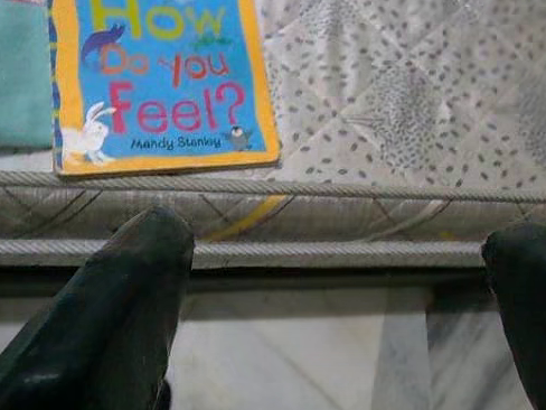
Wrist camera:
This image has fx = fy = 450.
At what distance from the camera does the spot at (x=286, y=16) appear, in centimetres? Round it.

42 centimeters

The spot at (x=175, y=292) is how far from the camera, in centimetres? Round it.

9 centimeters

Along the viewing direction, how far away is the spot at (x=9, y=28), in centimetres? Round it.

36 centimeters

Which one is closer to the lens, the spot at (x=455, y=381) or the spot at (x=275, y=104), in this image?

the spot at (x=275, y=104)

